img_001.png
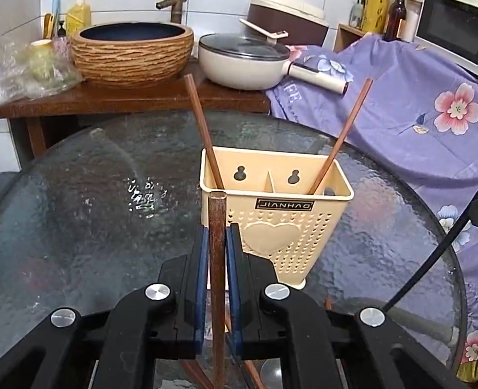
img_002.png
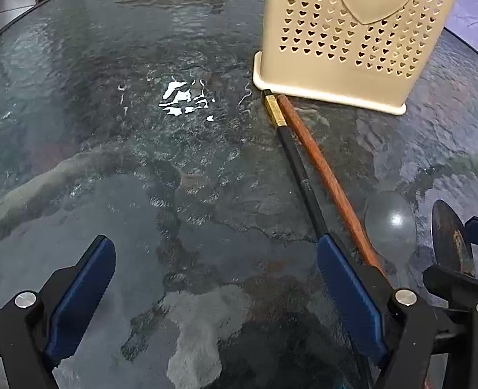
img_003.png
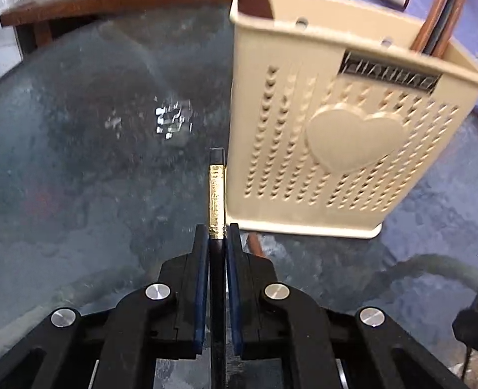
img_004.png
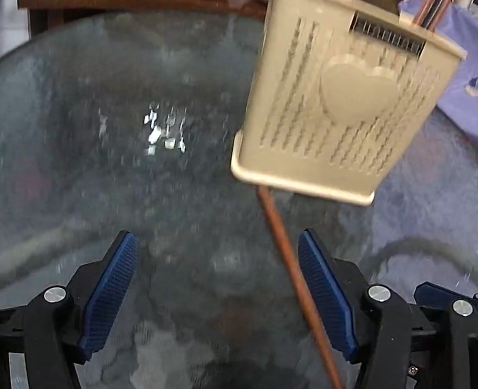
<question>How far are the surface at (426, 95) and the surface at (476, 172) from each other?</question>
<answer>It's about 30.7 centimeters.</answer>
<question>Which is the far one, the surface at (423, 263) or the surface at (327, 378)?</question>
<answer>That would be the surface at (423, 263).</answer>
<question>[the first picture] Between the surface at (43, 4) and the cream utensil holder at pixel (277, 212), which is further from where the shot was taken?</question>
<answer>The surface at (43, 4) lies farther out.</answer>
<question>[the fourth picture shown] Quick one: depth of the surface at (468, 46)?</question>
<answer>That's 66.0 centimeters.</answer>
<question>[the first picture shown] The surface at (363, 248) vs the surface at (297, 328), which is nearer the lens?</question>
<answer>The closer one is the surface at (297, 328).</answer>
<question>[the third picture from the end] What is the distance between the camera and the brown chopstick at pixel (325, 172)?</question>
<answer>Maybe 17.6 centimeters.</answer>
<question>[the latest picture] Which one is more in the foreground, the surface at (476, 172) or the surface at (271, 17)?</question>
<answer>It's the surface at (271, 17).</answer>
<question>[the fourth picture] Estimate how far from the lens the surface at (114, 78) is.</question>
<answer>It's about 31.8 centimeters away.</answer>
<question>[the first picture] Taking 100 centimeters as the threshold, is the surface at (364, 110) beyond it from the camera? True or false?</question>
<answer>false</answer>
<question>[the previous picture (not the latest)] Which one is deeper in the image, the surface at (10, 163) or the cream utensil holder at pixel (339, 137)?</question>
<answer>The surface at (10, 163), by depth.</answer>
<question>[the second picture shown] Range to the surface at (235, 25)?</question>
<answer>29.9 centimeters from the camera.</answer>
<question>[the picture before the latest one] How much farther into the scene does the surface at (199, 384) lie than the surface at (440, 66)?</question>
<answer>Approximately 5.1 centimeters.</answer>
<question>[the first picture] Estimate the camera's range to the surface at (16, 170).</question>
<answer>Approximately 82.1 centimeters.</answer>
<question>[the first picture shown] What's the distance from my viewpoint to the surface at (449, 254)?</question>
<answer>Looks like 43.9 centimeters.</answer>
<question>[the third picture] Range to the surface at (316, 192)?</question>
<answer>Roughly 19.4 centimeters.</answer>
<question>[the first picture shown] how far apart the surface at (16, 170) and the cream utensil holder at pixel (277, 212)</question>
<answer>~94.3 centimeters</answer>
